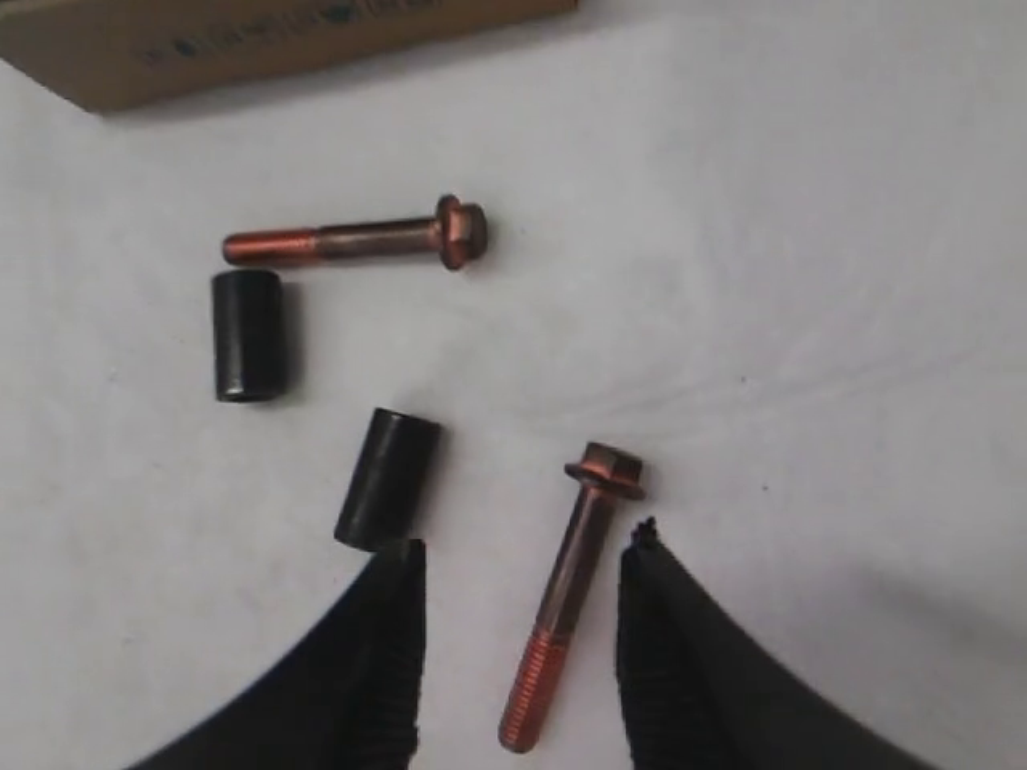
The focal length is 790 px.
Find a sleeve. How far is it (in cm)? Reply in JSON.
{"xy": [389, 475], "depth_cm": 18.6}
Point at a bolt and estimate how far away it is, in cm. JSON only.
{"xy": [570, 602], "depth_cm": 18.2}
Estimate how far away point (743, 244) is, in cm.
19.9
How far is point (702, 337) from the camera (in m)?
0.20
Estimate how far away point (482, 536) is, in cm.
19.6
